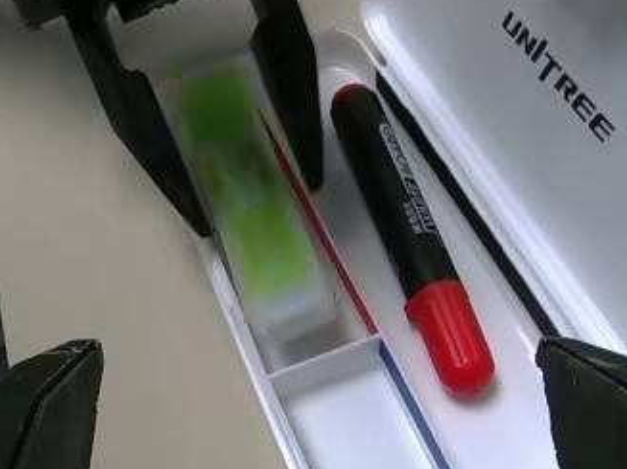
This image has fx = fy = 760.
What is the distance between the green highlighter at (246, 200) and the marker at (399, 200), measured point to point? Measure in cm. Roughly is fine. 5 cm
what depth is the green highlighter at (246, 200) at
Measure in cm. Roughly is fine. 24 cm
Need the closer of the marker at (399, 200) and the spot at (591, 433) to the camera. the spot at (591, 433)
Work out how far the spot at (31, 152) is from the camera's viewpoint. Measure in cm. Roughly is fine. 29 cm
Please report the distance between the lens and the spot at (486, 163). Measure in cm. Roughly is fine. 25 cm
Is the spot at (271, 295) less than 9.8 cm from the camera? no
